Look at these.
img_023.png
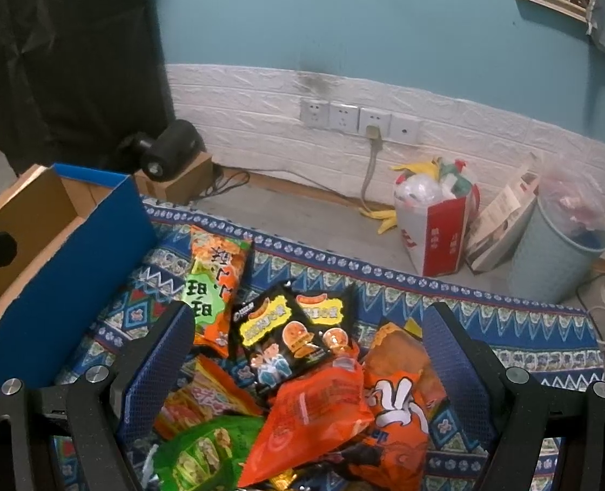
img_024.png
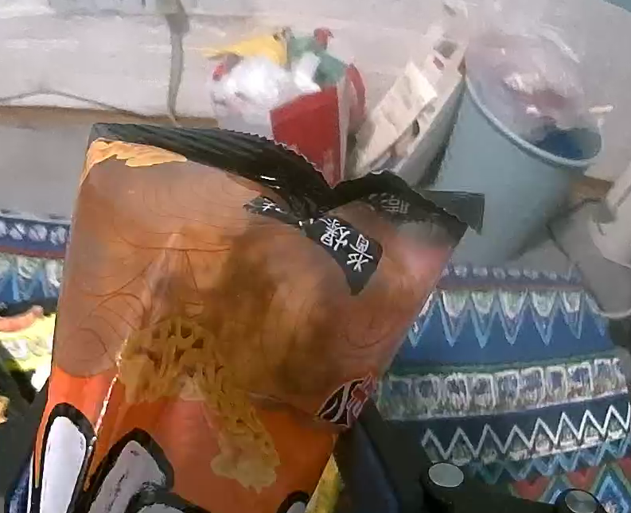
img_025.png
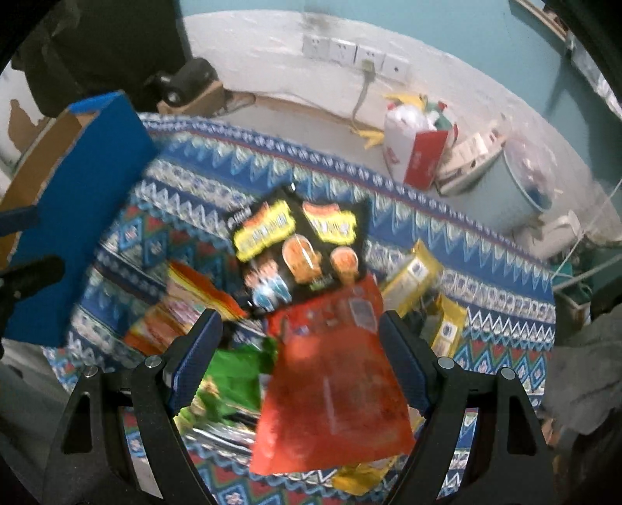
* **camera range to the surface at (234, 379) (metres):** 0.154
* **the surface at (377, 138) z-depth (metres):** 0.755
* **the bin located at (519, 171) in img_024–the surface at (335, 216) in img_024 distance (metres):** 0.630
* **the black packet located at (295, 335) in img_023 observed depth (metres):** 0.311
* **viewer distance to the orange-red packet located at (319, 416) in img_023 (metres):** 0.198
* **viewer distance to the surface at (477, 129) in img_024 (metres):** 0.653
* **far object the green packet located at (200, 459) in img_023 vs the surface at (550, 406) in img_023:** green packet located at (200, 459) in img_023
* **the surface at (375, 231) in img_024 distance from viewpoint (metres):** 0.087
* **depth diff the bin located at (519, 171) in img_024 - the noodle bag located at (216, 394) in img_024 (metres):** 0.562
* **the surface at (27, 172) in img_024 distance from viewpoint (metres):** 0.789
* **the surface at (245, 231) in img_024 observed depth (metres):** 0.079
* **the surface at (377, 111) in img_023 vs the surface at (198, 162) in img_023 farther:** surface at (198, 162) in img_023
